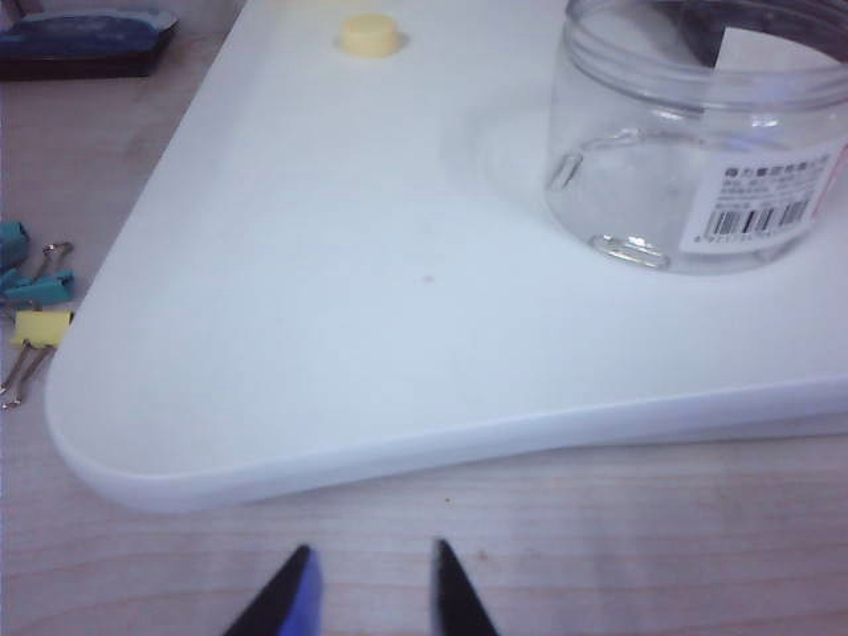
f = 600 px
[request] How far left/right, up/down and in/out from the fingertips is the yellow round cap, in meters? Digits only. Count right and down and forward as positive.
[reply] [-0.030, -0.056, +0.303]
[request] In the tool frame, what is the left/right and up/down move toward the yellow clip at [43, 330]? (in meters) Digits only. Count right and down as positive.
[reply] [-0.170, +0.058]
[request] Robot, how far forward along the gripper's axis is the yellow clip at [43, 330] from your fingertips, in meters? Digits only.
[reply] 0.171
